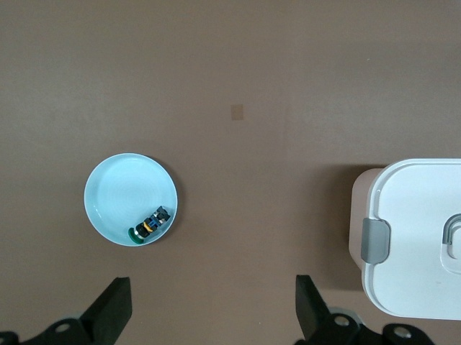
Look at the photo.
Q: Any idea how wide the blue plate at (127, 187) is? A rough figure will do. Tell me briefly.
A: It's about 186 mm across.
